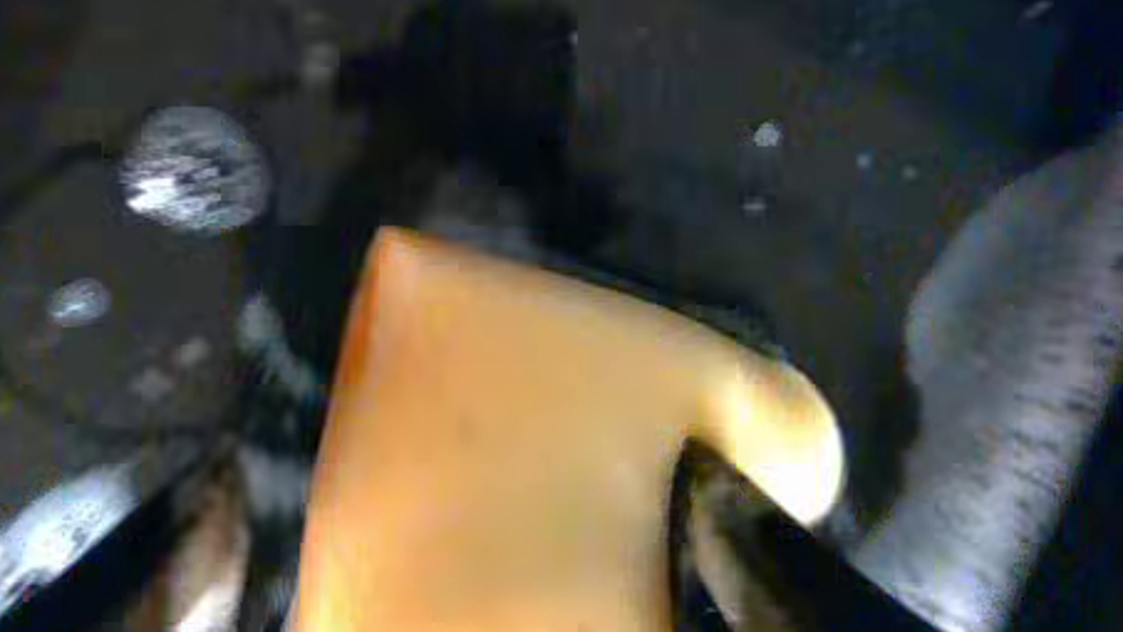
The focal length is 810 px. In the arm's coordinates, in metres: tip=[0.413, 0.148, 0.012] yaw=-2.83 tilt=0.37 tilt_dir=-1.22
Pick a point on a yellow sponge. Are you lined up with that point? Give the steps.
Yellow sponge: pixel (519, 380)
Spot straight below the gripper: (454, 481)
Offset right in the image ≈ 0.007 m
Offset up in the image ≈ 0.016 m
Image right, in the arm's axes = (cos(yaw), sin(yaw)) = (cos(-2.83), sin(-2.83)) = (-0.952, -0.307)
Image up, in the arm's axes = (-sin(yaw), cos(yaw)) = (0.307, -0.952)
Move = offset right × image right + offset up × image up = 0.007 × (-0.952, -0.307) + 0.016 × (0.307, -0.952) = (-0.002, -0.017) m
Target = tip + move = (0.413, 0.148) + (-0.002, -0.017) = (0.411, 0.131) m
Distance to move = √((-0.002)² + (-0.017)²) = 0.017 m
Lined up (within 0.02 m)? 0.017 < 0.02, so yes
